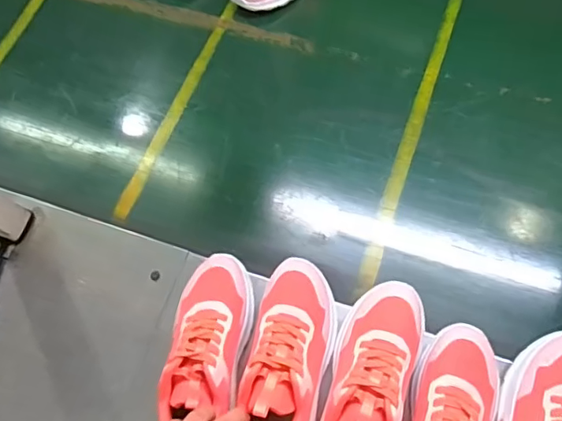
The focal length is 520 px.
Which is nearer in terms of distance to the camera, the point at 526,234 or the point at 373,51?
the point at 526,234

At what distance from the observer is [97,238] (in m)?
0.72

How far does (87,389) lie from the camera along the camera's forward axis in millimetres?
632

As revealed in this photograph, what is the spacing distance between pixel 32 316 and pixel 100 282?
0.09m

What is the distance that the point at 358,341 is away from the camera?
57.2cm

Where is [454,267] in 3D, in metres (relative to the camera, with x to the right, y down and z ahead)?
(0.230, 0.075, 0.681)

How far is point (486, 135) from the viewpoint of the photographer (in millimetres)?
740

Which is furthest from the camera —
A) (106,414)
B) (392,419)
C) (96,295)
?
(96,295)

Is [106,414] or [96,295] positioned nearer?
[106,414]

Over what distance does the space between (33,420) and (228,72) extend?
1.804 feet

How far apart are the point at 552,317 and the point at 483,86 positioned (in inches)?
13.79

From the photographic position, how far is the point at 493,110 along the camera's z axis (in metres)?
0.75

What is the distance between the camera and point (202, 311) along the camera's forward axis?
0.60m

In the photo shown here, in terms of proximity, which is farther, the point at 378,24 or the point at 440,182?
the point at 378,24

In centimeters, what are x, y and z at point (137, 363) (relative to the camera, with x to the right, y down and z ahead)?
(-17.5, 18.8, 65.4)

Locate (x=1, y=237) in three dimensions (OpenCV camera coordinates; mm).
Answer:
(-367, 34, 702)

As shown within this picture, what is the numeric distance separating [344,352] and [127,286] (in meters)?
0.30

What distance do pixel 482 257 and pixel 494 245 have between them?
0.080 ft

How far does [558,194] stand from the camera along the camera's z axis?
2.286 ft

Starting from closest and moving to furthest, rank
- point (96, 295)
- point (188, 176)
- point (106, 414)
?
point (106, 414) → point (96, 295) → point (188, 176)

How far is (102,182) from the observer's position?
2.600ft

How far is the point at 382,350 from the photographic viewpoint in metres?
0.56

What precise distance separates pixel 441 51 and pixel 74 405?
714 mm
